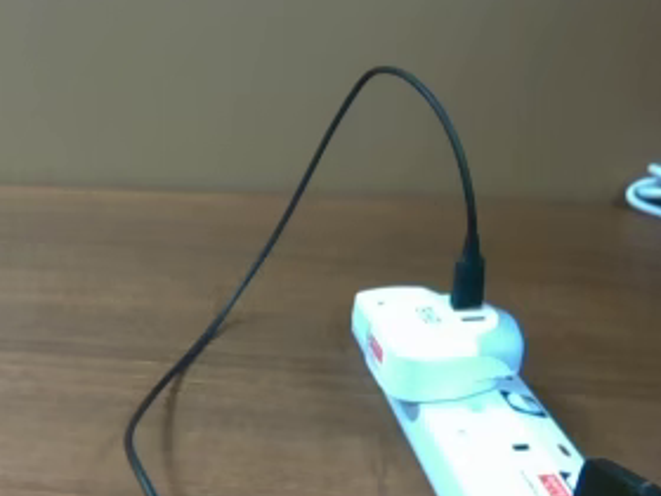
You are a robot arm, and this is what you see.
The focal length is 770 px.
Q: I want to know how far the surface at [38, 386] is from the camera. (Unit: cm)
A: Around 39.1 cm.
Q: Is it the surface at [622, 433] or the surface at [629, 478] that's farther from the camera?
A: The surface at [622, 433].
Q: For the surface at [555, 211] and the surface at [622, 435], how much farther from the camera is the first? (Unit: cm)
A: Around 24.4 cm.
Q: how far away is the surface at [341, 272] from the camera in this shot
(Unit: cm)
A: Around 53.4 cm.
